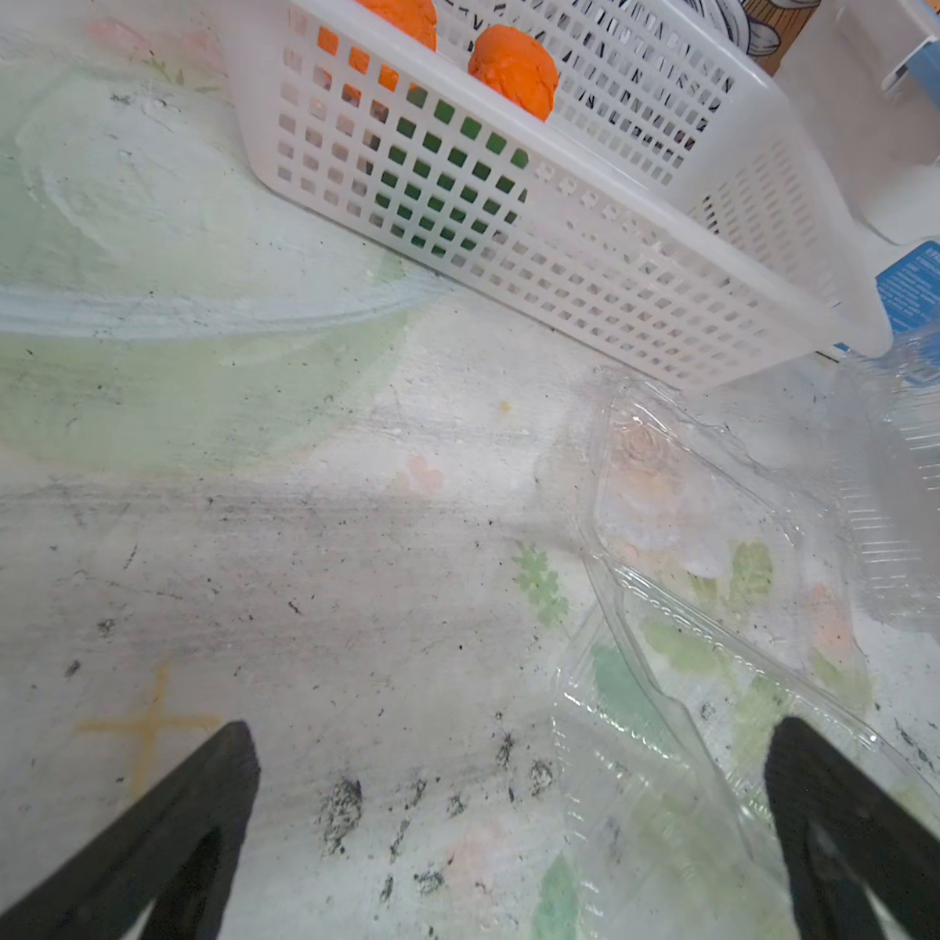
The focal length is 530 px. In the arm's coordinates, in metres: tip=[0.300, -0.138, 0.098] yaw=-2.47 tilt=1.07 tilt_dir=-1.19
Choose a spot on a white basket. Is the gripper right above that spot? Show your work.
White basket: pixel (538, 210)
Going straight down, the gripper lands at: (380, 768)
Offset right in the picture ≈ 0.021 m
Offset up in the picture ≈ 0.186 m
Picture right, in the arm's axes = (cos(yaw), sin(yaw)) = (cos(-2.47), sin(-2.47)) = (-0.783, -0.622)
Picture up, in the arm's axes = (-sin(yaw), cos(yaw)) = (0.622, -0.783)
Move = offset right × picture right + offset up × picture up = 0.021 × (-0.783, -0.622) + 0.186 × (0.622, -0.783) = (0.099, -0.159) m
Target = tip + move = (0.300, -0.138) + (0.099, -0.159) = (0.399, -0.297) m
Length of the move = √(0.099² + (-0.159)²) = 0.187 m
Lined up (within 0.02 m)? 0.187 ≥ 0.02, so no
